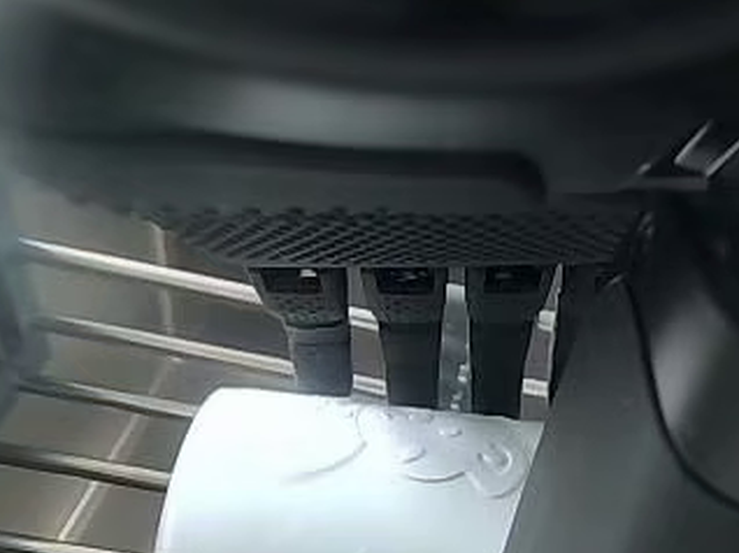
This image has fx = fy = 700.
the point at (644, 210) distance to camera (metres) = 0.060
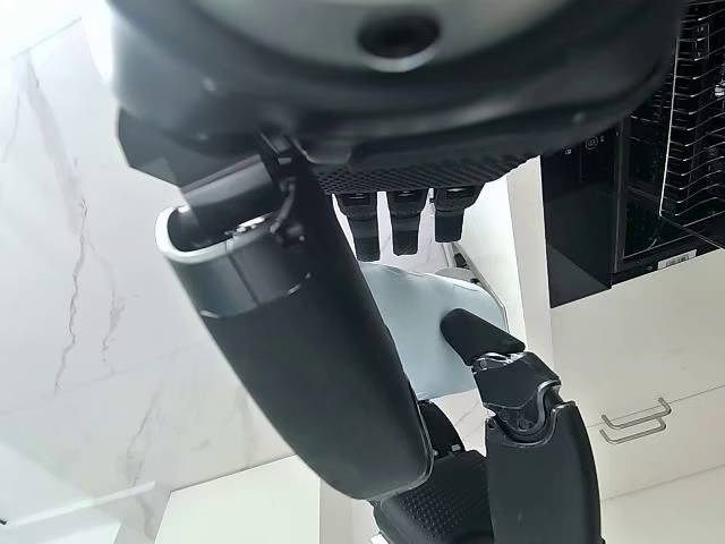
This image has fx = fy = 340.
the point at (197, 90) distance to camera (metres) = 0.045
